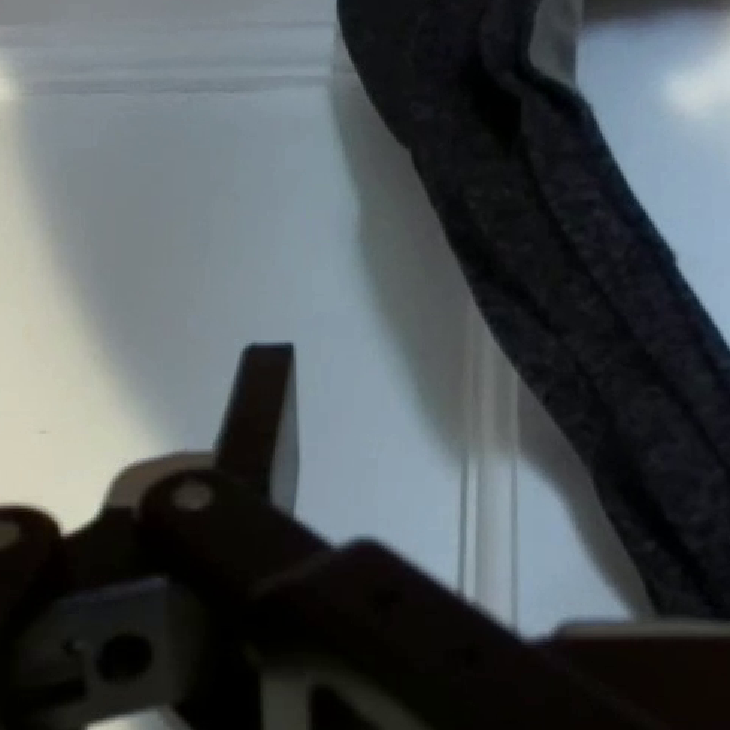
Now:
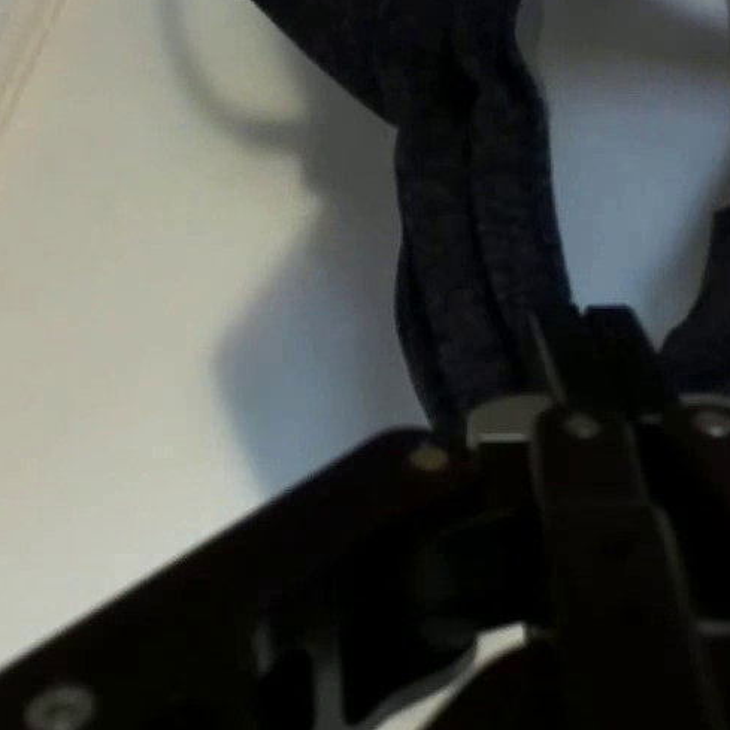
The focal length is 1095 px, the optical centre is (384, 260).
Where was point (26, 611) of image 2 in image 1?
out of view
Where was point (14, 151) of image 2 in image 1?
out of view
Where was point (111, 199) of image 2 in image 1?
out of view
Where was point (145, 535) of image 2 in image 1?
out of view
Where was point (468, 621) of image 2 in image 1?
on the gripper
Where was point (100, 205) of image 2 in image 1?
out of view
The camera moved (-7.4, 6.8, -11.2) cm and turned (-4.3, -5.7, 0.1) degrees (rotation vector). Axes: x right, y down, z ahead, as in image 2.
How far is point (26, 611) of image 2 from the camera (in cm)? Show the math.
Match in image 1: out of view, so can't triangulate
Estimated depth ≈ 29.4 cm
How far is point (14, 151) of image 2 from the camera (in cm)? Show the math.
Match in image 1: out of view, so can't triangulate
Estimated depth ≈ 40.7 cm
